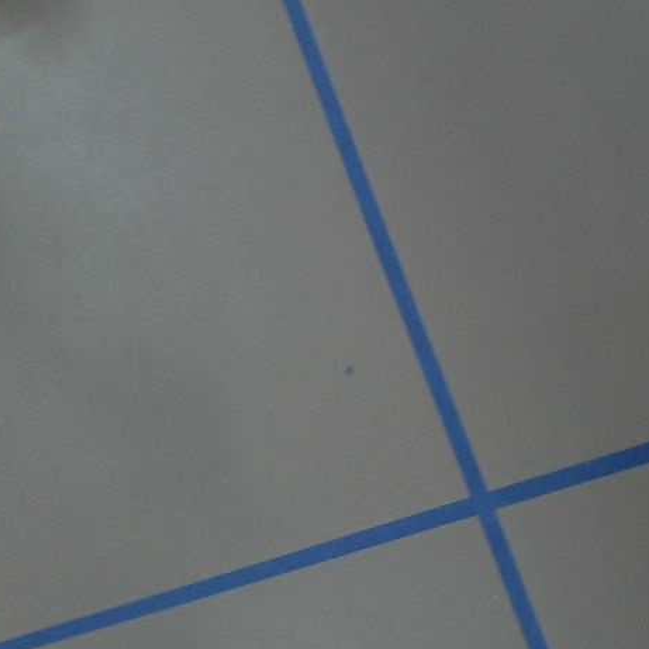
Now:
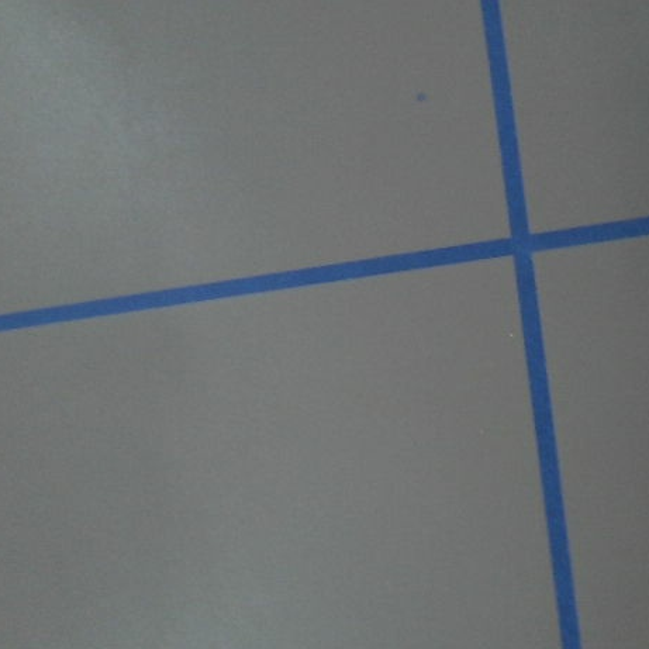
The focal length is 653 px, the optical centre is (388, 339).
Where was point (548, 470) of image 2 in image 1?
out of view
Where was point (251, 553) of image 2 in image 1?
out of view
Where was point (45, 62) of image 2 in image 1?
[65, 438]
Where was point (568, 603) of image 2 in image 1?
out of view
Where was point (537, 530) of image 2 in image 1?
out of view
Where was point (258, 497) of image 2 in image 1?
out of view
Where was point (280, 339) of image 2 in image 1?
out of view
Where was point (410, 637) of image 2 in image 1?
out of view
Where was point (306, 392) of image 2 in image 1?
out of view
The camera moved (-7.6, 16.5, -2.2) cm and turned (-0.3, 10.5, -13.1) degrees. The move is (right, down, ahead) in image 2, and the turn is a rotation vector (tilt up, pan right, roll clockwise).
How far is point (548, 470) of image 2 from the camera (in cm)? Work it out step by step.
In image 1: out of view, so can't triangulate
Estimated depth ≈ 35.9 cm
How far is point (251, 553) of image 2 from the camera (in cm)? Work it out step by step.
In image 1: out of view, so can't triangulate
Estimated depth ≈ 36.5 cm
